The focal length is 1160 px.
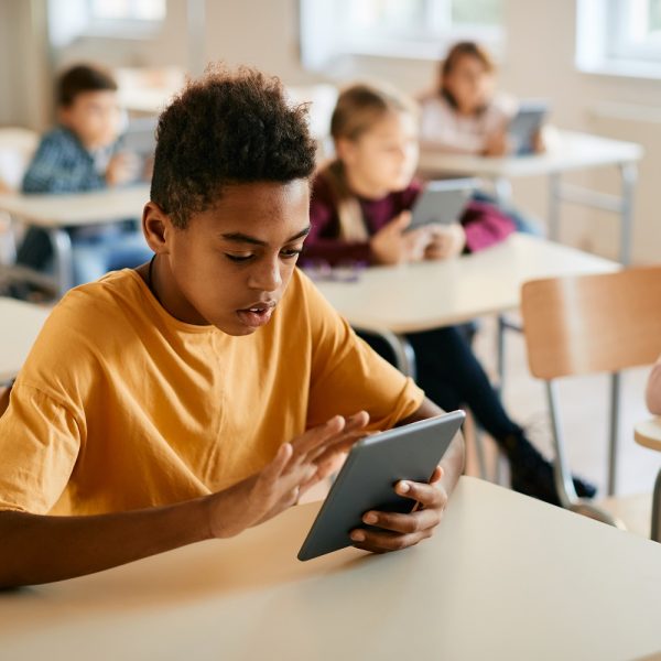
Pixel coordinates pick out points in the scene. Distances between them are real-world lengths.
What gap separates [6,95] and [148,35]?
57.1 inches

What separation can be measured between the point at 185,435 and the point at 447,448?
310 mm

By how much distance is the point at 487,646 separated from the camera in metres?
1.04

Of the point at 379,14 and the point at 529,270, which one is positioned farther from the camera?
the point at 379,14

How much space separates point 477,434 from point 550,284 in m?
1.01

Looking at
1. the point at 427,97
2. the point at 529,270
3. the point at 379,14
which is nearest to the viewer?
the point at 529,270

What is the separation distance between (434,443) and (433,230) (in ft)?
5.58

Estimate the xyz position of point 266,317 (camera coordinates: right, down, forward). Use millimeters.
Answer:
(-70, -14, 1263)

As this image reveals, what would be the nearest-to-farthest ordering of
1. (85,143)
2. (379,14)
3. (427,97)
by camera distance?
(85,143)
(427,97)
(379,14)

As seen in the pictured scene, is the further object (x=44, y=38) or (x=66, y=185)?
(x=44, y=38)

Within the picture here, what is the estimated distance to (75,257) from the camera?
384 centimetres

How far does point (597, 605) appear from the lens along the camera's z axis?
1120 mm

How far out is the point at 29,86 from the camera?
9.17 meters

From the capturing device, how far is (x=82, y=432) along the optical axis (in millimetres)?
1229

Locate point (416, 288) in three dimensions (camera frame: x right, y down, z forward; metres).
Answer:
(0.19, -0.10, 2.61)

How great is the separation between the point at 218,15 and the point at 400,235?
551 cm

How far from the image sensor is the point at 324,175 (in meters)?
2.91

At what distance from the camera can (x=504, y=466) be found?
3041 millimetres

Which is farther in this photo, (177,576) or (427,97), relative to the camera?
(427,97)

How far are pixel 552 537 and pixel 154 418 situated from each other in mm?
468

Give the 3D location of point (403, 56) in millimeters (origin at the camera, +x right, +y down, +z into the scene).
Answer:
(421, -1574, 6680)

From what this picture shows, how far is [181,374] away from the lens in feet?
4.40

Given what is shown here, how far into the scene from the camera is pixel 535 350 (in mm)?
2023
